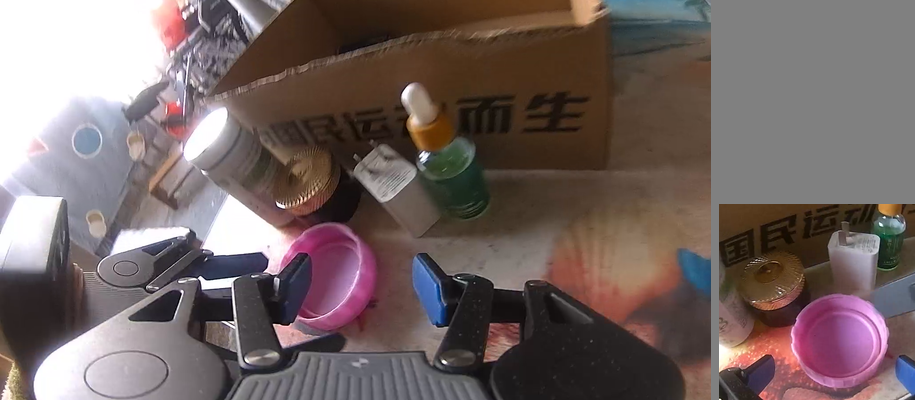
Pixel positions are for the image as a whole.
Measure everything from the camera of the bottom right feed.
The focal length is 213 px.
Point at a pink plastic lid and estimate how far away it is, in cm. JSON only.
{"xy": [839, 341], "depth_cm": 15.8}
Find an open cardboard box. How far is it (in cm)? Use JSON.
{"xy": [804, 208], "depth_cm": 17.0}
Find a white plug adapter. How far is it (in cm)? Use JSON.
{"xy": [853, 262], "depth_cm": 18.4}
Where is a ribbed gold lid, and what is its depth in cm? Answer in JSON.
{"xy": [774, 290], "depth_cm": 16.5}
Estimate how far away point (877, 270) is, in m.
0.225
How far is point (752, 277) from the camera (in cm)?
17.2
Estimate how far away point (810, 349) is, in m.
0.155
